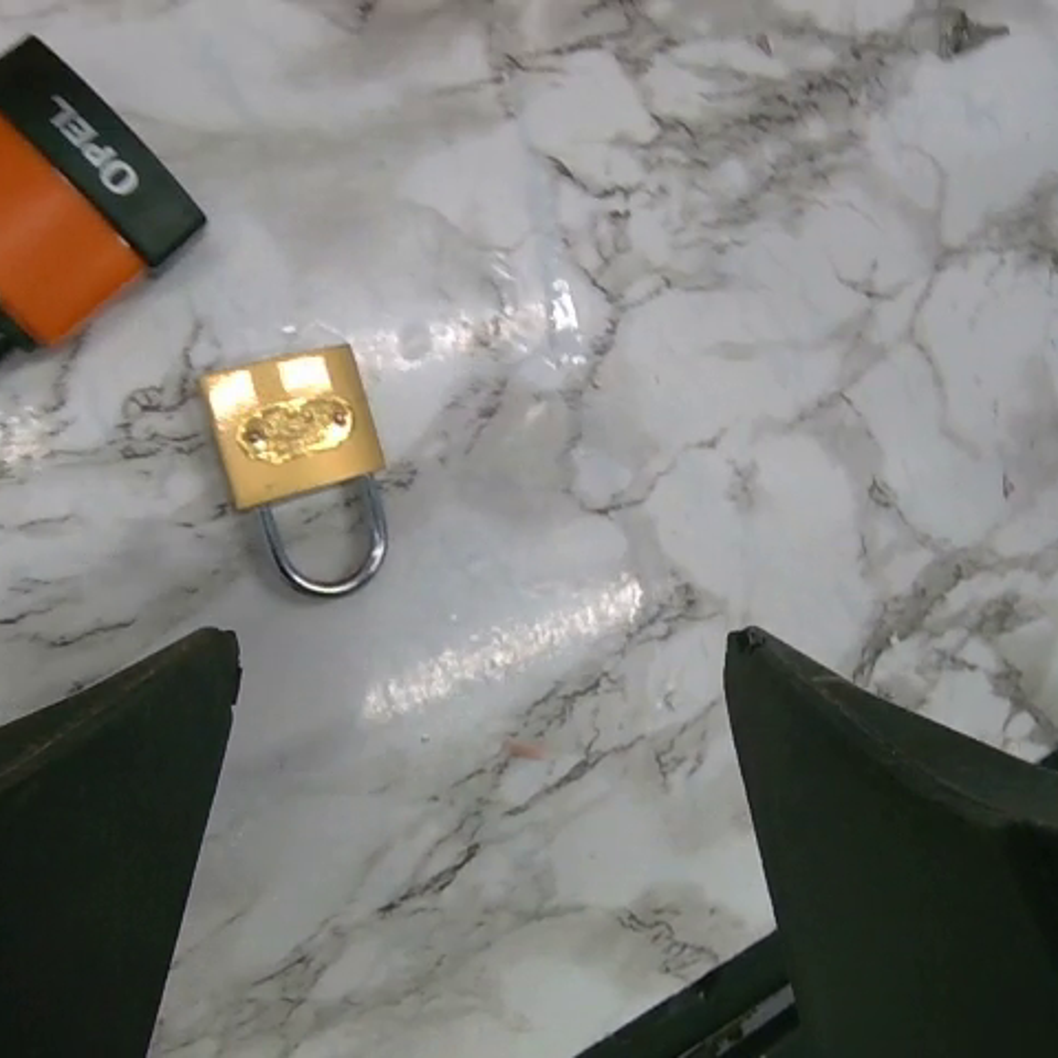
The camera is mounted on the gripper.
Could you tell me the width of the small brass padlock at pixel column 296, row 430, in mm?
The small brass padlock at pixel column 296, row 430: about 36 mm.

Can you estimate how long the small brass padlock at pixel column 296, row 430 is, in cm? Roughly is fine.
6 cm or so.

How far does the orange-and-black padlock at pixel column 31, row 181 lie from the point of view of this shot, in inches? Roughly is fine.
Its depth is about 6 in.

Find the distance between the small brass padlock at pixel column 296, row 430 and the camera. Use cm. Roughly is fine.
Its depth is about 20 cm.

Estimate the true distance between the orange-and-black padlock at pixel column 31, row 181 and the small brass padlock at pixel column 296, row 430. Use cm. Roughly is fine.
7 cm or so.

